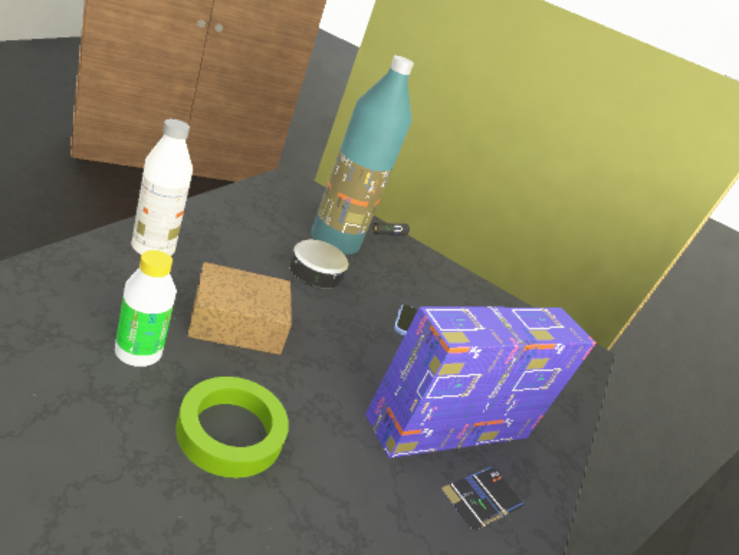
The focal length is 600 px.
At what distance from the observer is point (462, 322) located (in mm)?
621

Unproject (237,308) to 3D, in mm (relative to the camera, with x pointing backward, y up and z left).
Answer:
(-694, -36, 154)

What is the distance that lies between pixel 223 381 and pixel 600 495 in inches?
55.56

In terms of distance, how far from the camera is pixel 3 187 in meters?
1.860

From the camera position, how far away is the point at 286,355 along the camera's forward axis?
734 millimetres

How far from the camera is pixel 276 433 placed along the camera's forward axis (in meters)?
0.599

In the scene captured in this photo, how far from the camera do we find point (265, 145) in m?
2.394

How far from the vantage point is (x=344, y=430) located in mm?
668

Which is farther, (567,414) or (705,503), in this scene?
(705,503)

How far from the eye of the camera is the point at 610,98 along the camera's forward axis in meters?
1.061

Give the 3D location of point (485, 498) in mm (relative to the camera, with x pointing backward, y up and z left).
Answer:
(-662, -240, -125)

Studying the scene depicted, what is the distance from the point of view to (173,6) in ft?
6.450

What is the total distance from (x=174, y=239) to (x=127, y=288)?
0.716ft

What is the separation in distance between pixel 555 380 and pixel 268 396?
329 millimetres

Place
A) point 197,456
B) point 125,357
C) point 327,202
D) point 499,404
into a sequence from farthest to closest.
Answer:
point 327,202 > point 499,404 > point 125,357 > point 197,456

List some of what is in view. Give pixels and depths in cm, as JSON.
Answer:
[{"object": "box", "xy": [475, 377], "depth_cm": 62.7}, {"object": "bottle", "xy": [145, 311], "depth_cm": 59.6}, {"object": "can", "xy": [318, 263], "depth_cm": 86.6}]

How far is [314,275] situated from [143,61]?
5.109 feet

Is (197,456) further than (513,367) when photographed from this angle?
No
